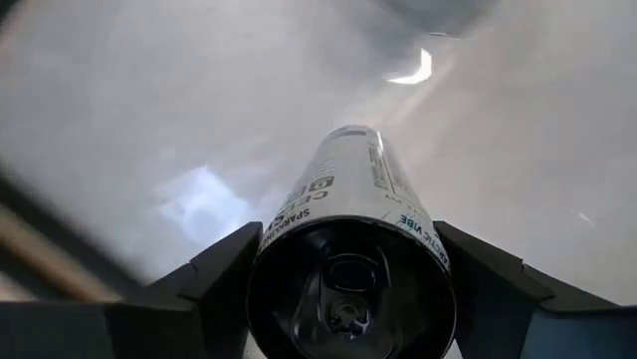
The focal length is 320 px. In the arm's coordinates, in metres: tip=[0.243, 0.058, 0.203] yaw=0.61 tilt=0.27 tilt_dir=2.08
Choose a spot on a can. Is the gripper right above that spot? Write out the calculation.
Can: at (350, 298)
Spot straight below the gripper: (350, 238)
Error right in the picture ~ -0.004 m
Error up in the picture ~ -0.007 m
Picture right, in the arm's axes = (cos(yaw), sin(yaw)) = (cos(0.61), sin(0.61)) = (0.820, 0.573)
Picture up, in the arm's axes = (-sin(yaw), cos(yaw)) = (-0.573, 0.820)
Move = error right * picture right + error up * picture up = -0.004 * (0.820, 0.573) + (-0.007) * (-0.573, 0.820) = (0.001, -0.008) m
Goal = tip + move = (0.243, 0.058) + (0.001, -0.008) = (0.244, 0.050) m
Distance to move = sqrt(0.001**2 + (-0.008)**2) = 0.008 m
Lined up (within 0.02 m)? 0.008 < 0.02, so yes
